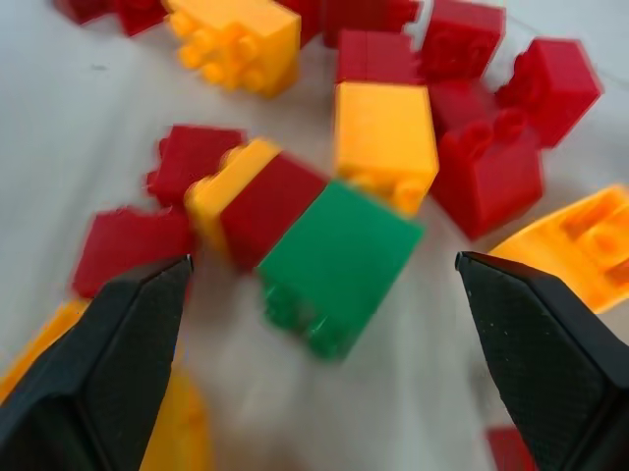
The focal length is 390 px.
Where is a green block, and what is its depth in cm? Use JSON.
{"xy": [339, 259], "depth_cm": 9.9}
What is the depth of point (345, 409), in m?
0.109
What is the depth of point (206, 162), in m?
0.129
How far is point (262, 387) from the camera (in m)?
0.111
